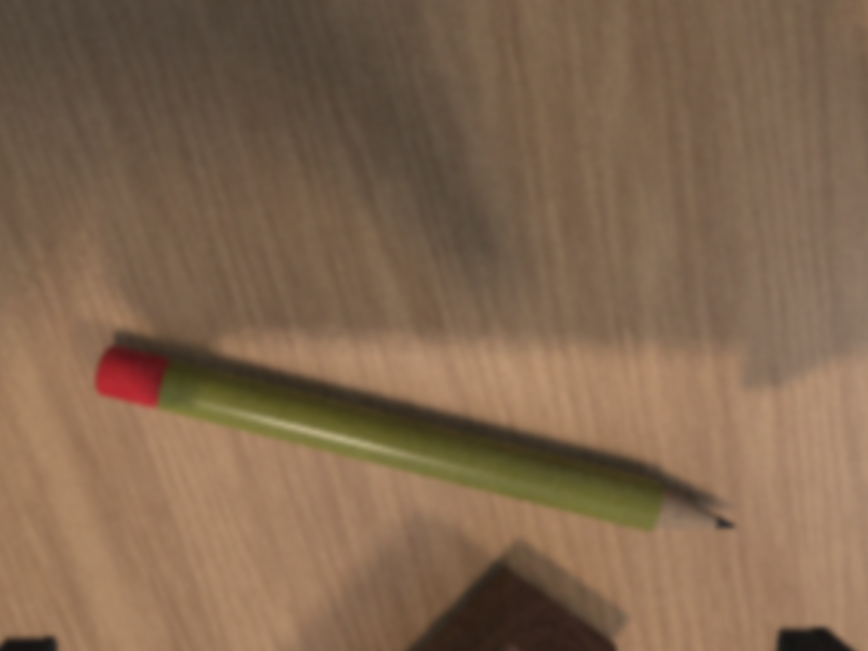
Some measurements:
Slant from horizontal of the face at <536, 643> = 89 deg
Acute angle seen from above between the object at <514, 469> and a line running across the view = 14 deg
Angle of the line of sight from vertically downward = 23 deg
